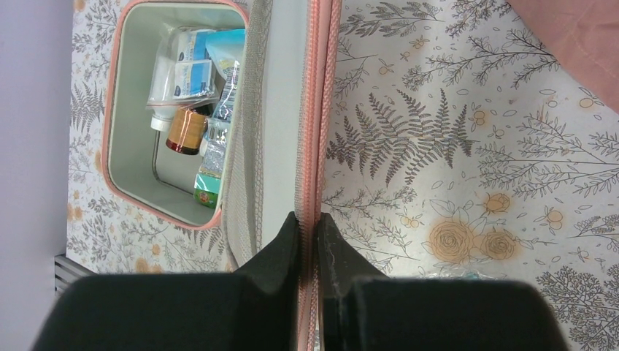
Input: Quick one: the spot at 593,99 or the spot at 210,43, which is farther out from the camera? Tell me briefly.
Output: The spot at 210,43, by depth.
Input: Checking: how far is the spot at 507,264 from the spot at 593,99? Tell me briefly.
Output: 156 millimetres or so.
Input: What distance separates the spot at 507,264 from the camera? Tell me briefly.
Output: The camera is 290 millimetres from the spot at 507,264.
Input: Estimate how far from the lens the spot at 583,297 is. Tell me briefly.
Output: The depth is 265 millimetres.
